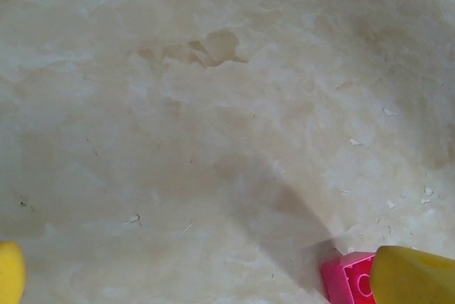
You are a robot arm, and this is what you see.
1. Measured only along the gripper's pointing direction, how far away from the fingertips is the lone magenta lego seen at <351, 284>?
8.1 centimeters.
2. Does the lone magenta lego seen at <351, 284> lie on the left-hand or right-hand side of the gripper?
Right.
